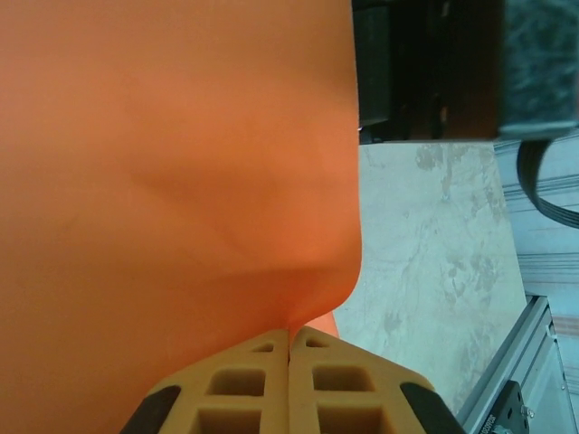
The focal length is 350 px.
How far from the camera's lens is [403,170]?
12.38 inches

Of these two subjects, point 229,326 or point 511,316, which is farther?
point 511,316

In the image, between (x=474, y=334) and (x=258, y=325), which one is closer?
(x=258, y=325)

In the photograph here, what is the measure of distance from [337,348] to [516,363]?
1.604ft

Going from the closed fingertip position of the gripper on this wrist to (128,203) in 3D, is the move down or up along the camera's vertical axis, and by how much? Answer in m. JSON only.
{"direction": "up", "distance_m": 0.037}

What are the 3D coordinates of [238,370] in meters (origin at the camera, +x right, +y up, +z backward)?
(-0.010, -0.032, -0.071)

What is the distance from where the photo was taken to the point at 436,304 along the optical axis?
0.327 metres

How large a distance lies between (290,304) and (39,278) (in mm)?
63

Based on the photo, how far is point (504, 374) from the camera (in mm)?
414

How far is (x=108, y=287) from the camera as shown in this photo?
0.085 metres

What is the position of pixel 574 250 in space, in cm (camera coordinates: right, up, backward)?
(42.7, -5.2, -51.6)

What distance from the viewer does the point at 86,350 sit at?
0.272 feet

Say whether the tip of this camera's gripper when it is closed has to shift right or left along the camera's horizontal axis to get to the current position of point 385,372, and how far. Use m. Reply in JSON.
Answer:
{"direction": "right", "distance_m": 0.018}

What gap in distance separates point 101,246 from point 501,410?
45.2 cm

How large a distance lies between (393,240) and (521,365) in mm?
326

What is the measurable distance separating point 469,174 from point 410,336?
221mm

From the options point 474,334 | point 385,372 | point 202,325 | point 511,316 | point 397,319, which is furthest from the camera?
point 511,316

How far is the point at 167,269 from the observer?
0.090 metres

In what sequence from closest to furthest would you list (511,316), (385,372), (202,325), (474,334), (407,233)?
1. (385,372)
2. (202,325)
3. (407,233)
4. (474,334)
5. (511,316)

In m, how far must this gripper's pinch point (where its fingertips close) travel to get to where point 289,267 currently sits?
0.020

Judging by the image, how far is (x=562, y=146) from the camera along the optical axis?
493 mm

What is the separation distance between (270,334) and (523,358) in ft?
1.709

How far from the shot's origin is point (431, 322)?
31.7cm

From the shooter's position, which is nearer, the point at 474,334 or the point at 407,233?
the point at 407,233

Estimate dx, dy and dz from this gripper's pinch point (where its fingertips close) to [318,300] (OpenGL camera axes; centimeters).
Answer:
(0.9, 0.9, -0.9)

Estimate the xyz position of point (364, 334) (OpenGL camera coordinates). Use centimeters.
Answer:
(5.6, -8.6, -25.3)

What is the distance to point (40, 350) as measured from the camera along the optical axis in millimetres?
79
